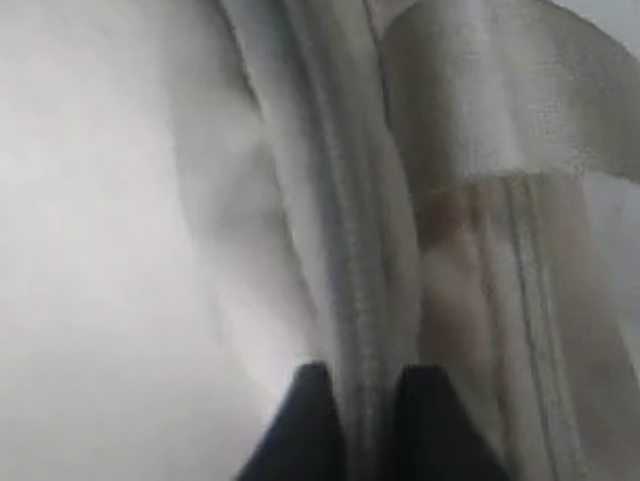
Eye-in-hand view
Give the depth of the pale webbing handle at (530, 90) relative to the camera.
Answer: 14.4 centimeters.
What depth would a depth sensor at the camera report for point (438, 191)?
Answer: 14.1 centimeters.
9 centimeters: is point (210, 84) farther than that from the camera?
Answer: Yes.
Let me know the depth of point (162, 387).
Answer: 15.8 centimeters.
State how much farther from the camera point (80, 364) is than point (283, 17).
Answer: 3.7 centimeters.
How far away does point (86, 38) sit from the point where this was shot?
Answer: 14.9 centimeters.
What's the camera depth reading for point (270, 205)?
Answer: 13.0 centimeters.
